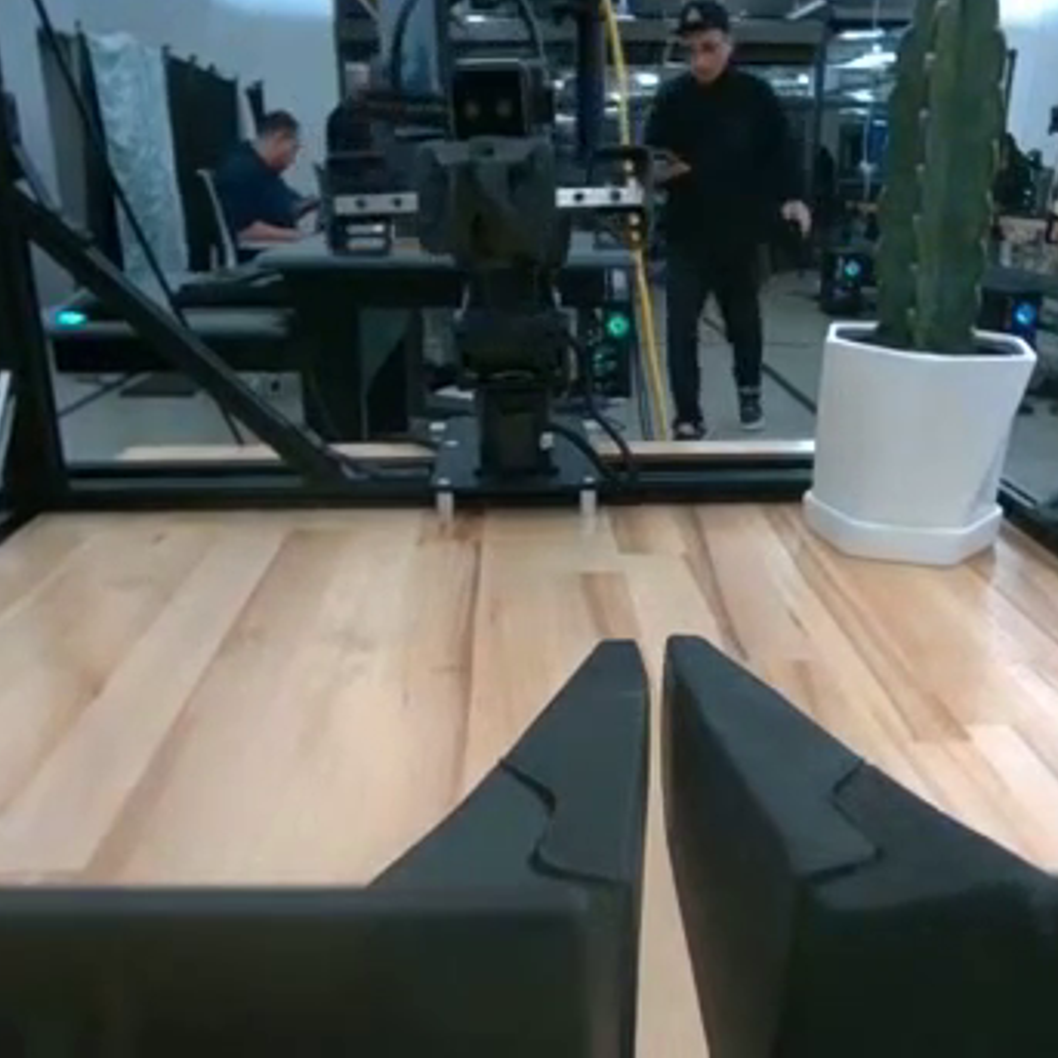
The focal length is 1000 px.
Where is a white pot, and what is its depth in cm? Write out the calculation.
Position in the image: (920, 408)
Edges: (904, 559), (929, 356)
Size in the image = sqrt((929 - 904)**2 + (559 - 356)**2) = 205 px
Actual size ~ 13.4 cm
Depth = focal length * actual size / size in the image = 1000 * 13.4 / 205 = 65.4 cm
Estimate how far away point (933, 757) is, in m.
0.44
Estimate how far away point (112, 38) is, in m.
5.40
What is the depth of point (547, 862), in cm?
6.0
